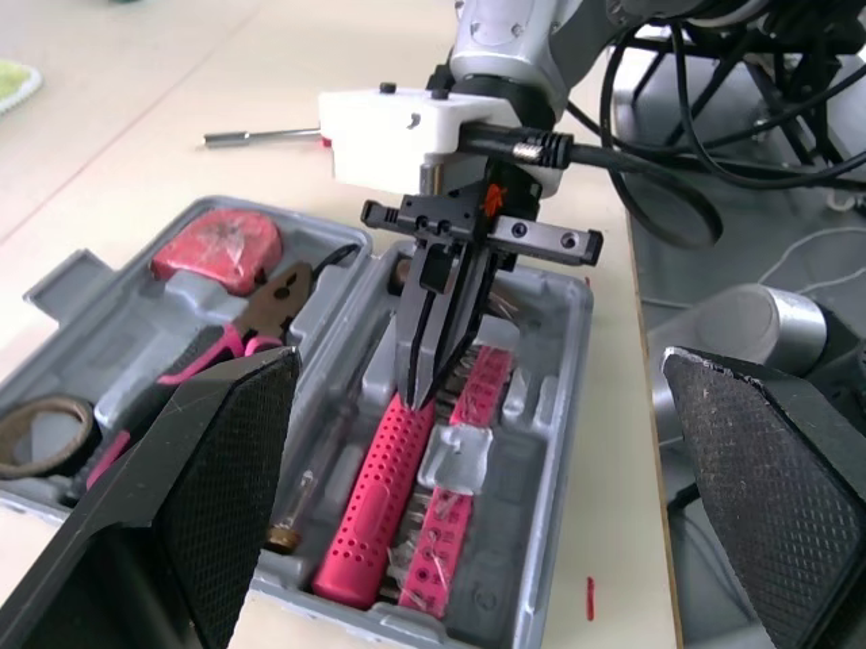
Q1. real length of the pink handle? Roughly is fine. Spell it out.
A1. Seventy-eight millimetres

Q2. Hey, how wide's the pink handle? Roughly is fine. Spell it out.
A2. Twenty-one millimetres

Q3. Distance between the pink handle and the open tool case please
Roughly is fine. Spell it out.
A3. Eighty-four millimetres

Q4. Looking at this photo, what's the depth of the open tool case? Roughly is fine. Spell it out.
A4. Two hundred thirty-one millimetres

